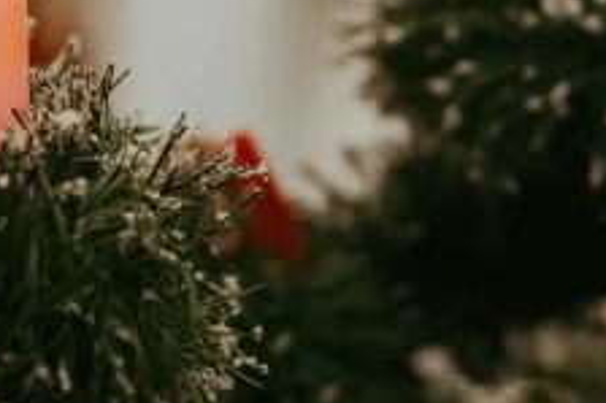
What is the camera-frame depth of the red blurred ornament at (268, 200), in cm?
106.2
